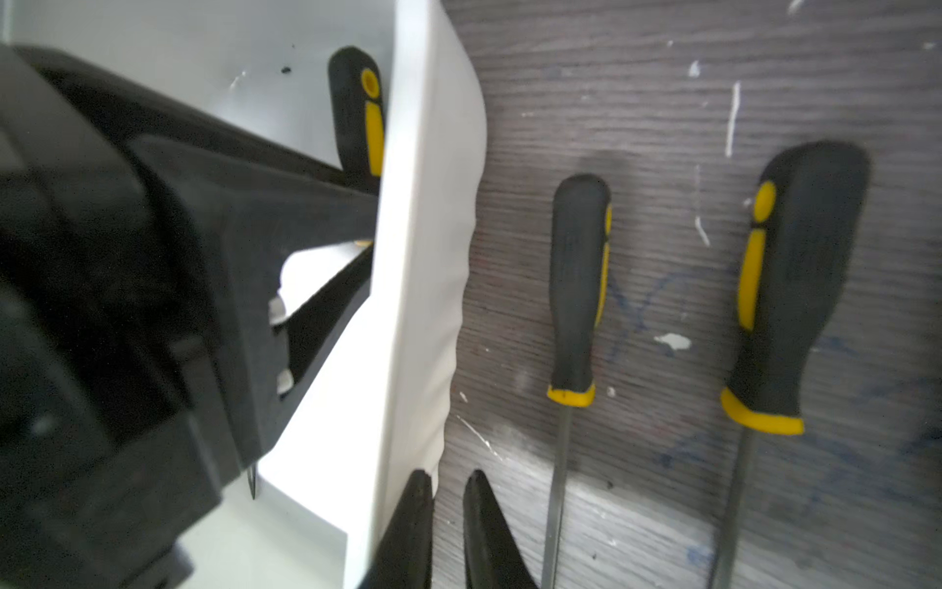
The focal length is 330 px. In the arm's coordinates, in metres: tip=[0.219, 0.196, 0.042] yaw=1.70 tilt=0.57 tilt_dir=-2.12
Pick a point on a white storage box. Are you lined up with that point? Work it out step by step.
White storage box: pixel (322, 530)
Going straight down, the gripper lands at: (491, 435)
Offset right in the image ≈ -0.088 m
Offset up in the image ≈ -0.067 m
Image right, in the arm's axes = (cos(yaw), sin(yaw)) = (cos(1.70), sin(1.70)) = (-0.129, 0.992)
Image up, in the arm's axes = (-sin(yaw), cos(yaw)) = (-0.992, -0.129)
Move = offset right * image right + offset up * image up = -0.088 * (-0.129, 0.992) + (-0.067) * (-0.992, -0.129) = (0.078, -0.079) m
New position = tip + move = (0.219, 0.196) + (0.078, -0.079) = (0.297, 0.117) m
Length of the move = sqrt(0.078^2 + (-0.079)^2) = 0.111 m
Lined up (within 0.02 m)? 0.111 >= 0.02, so no
